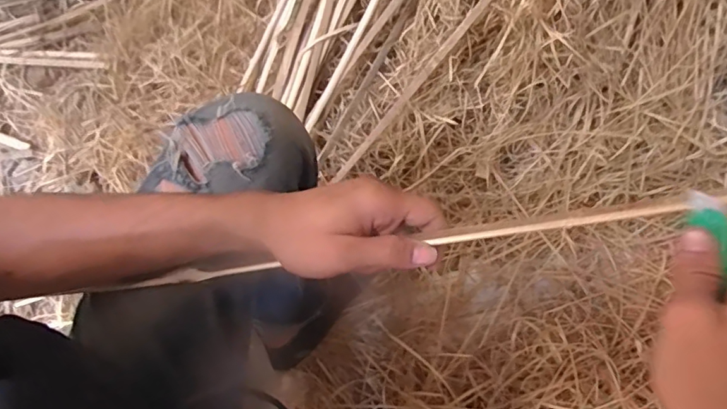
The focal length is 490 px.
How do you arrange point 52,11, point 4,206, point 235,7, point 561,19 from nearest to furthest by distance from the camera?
point 4,206, point 561,19, point 235,7, point 52,11

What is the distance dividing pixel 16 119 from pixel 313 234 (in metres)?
0.939

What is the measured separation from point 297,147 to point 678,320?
31.4cm

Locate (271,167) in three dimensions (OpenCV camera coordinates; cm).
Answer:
(-7.5, -3.0, 41.3)

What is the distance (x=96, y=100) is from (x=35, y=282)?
2.148 ft

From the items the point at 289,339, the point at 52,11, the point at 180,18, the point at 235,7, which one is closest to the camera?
the point at 289,339

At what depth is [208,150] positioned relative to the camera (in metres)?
0.403

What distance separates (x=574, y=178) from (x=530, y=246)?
13.6 centimetres

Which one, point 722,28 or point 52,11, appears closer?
point 722,28

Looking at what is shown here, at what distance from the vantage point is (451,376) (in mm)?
788

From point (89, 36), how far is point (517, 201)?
34.84 inches

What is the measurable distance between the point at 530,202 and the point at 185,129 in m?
0.610

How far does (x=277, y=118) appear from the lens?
16.60 inches

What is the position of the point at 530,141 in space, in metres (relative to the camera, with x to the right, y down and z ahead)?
(0.270, -0.101, 0.783)

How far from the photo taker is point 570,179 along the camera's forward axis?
2.631 ft

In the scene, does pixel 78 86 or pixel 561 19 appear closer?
pixel 561 19

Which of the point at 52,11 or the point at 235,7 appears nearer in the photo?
the point at 235,7

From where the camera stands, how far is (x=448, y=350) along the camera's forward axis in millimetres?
789

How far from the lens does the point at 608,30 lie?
0.684 m

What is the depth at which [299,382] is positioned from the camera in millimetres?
819

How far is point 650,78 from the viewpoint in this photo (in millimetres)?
720

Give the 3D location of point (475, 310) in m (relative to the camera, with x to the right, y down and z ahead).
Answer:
(0.199, 0.187, 0.843)

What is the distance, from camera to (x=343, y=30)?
737 mm
